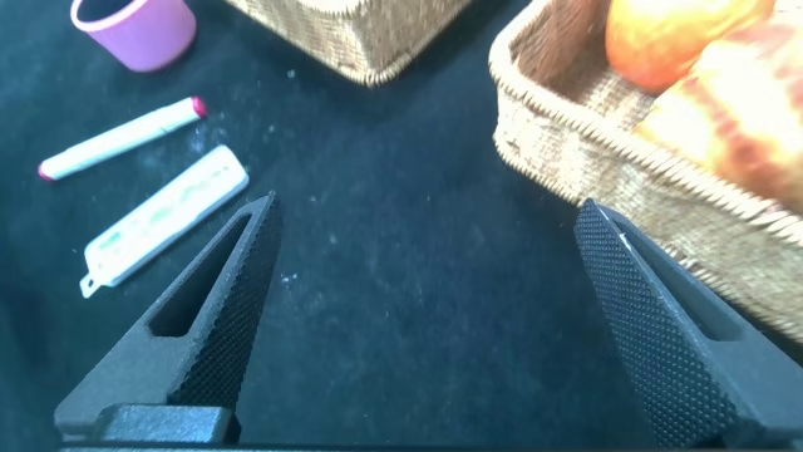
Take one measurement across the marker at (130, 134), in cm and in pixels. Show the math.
Actual size: about 15.5 cm
Edges: (39, 174), (203, 104)
Size in pixels = sqrt((203 - 39)^2 + (174 - 104)^2) = 178 px
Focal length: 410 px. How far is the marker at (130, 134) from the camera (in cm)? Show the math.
Depth = focal length * actual size / size in pixels = 410 * 15.5 / 178 = 35.7 cm
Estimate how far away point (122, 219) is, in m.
0.295
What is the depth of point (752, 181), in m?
0.169
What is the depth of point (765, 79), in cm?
15.8
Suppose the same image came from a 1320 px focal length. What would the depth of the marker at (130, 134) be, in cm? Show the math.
Depth = focal length * actual size / size in pixels = 1320 * 15.5 / 178 = 114.9 cm
